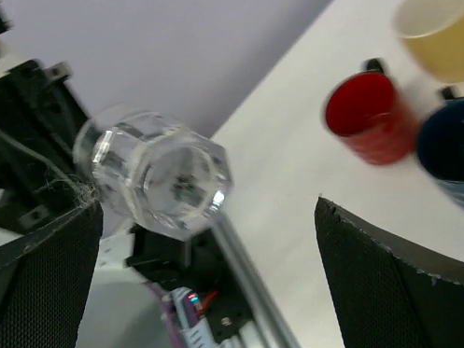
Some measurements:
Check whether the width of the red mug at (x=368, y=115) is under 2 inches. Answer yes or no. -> No
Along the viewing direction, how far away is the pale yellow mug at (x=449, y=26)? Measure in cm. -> 36 centimetres
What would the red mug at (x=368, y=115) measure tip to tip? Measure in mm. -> 114 millimetres
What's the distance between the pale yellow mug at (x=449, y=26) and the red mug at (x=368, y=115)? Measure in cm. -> 14 centimetres
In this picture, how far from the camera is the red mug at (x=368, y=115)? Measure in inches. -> 19 inches
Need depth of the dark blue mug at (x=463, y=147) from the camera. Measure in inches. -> 14 inches
